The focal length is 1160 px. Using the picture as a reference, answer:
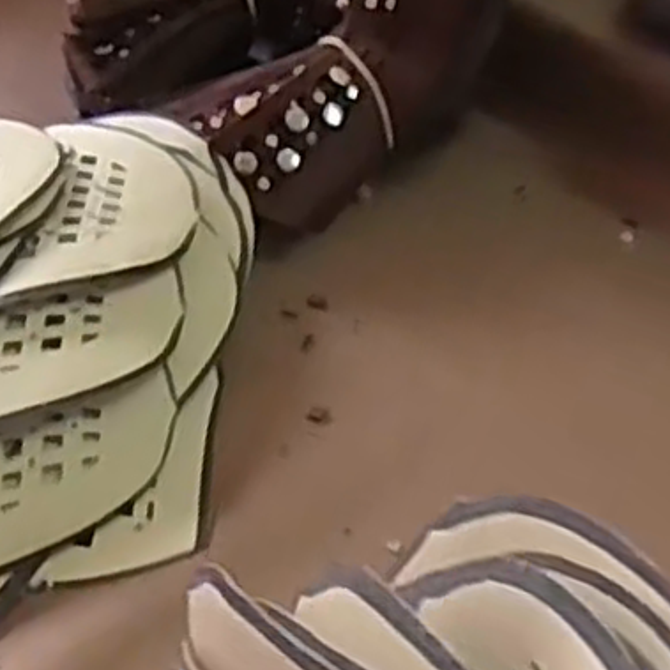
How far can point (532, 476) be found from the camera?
22.30 inches

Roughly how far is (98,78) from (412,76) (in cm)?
18.2

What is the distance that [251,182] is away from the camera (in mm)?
625

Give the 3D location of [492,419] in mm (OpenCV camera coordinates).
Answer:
(75, 41, 585)

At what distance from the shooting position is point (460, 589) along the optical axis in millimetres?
340

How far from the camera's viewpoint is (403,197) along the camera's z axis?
700 millimetres

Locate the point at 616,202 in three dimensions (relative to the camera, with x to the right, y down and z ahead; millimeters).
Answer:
(164, -79, 719)

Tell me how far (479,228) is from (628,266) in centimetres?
8.4

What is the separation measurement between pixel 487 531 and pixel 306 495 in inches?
7.28

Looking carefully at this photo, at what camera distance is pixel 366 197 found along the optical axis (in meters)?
0.69

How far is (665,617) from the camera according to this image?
30.7 centimetres

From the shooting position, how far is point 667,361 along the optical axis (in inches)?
24.99

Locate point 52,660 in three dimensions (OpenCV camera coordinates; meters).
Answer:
(-0.111, 0.127, 0.448)

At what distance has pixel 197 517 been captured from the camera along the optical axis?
0.51 m

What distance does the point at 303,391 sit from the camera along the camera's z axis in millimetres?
573
